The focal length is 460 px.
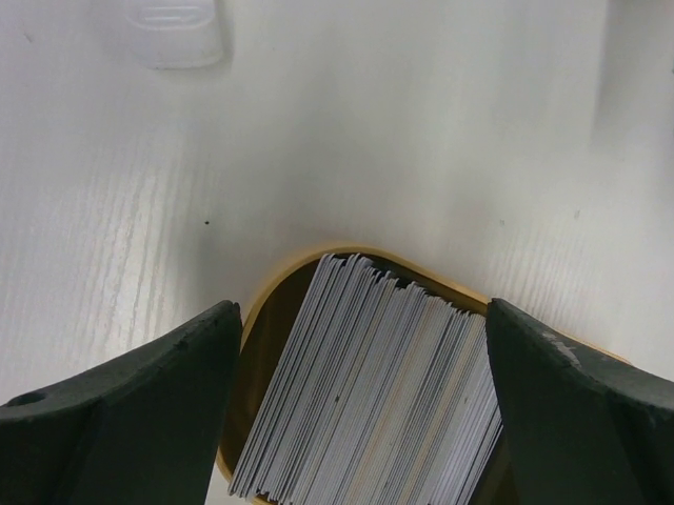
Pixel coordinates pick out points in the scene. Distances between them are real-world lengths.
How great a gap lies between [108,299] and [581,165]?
0.739 feet

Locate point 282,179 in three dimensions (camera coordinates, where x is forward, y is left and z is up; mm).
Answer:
(192, 22, 31)

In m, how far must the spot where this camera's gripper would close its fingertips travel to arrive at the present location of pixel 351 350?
0.058

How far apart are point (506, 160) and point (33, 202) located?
7.79 inches

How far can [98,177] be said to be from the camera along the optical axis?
17.8cm

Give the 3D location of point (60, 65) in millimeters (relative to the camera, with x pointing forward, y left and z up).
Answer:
(171, 100, 68)

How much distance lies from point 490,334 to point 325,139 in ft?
0.346

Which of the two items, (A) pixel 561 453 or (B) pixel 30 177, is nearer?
(A) pixel 561 453

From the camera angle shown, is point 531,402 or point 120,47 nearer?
point 531,402

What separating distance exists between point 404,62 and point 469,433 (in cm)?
17.6

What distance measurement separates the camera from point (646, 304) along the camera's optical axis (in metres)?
0.240

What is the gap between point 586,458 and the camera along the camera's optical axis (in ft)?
0.253

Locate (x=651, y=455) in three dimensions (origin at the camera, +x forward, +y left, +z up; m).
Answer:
(0.059, -0.043, -0.028)

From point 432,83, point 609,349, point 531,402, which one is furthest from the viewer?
point 609,349

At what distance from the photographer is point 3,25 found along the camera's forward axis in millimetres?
166

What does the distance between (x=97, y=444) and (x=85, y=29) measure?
159 millimetres

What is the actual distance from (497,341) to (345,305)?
0.268 ft

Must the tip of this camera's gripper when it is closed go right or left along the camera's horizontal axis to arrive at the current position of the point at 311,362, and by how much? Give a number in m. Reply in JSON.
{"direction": "left", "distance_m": 0.019}

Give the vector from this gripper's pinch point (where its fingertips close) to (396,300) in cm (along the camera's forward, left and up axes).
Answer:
(5.5, -1.8, -0.2)

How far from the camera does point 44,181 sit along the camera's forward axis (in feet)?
0.572

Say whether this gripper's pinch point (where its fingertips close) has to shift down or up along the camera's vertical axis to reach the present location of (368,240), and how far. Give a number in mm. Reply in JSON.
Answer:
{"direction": "up", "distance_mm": 24}

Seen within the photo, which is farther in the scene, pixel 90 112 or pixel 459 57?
pixel 459 57

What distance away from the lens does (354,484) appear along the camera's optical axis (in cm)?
20.9

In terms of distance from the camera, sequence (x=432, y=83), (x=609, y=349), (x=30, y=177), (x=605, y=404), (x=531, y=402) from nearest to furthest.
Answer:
(x=605, y=404)
(x=531, y=402)
(x=30, y=177)
(x=432, y=83)
(x=609, y=349)

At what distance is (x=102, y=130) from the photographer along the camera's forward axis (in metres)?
0.176

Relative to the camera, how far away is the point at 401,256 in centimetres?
20.7

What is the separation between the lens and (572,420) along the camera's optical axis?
8.2 cm
